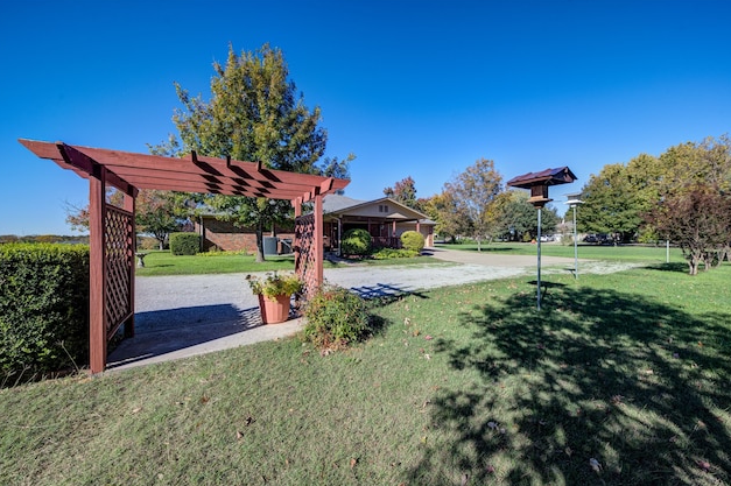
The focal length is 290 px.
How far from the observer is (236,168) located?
3861 mm

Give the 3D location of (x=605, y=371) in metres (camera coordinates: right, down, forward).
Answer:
(2.67, 1.42, 3.24)

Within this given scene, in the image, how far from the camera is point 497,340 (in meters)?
4.17

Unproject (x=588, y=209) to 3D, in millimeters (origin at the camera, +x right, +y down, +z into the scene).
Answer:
(34047, -5164, 44577)

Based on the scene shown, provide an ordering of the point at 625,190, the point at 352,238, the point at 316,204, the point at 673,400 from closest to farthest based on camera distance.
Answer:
1. the point at 673,400
2. the point at 316,204
3. the point at 352,238
4. the point at 625,190

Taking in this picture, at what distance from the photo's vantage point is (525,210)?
54.0m

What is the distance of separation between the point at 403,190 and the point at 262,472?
52.9m

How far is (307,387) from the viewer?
117 inches

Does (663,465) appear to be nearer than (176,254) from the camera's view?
Yes

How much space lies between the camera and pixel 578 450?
6.98ft

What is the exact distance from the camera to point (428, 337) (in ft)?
14.2

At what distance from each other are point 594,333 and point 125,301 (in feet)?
23.4

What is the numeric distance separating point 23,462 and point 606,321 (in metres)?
7.10

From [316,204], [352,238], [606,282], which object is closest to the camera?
[316,204]

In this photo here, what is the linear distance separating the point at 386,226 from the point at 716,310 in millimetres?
20052

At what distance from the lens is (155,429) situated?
2340 mm

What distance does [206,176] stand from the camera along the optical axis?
13.5 feet

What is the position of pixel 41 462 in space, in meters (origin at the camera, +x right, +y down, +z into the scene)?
(-2.28, 1.54, 2.01)

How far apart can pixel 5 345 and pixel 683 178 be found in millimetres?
47675

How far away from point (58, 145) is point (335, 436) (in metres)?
3.49

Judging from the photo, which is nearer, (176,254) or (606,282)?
(606,282)

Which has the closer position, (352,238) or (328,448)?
(328,448)

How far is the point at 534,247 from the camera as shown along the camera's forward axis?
116 ft
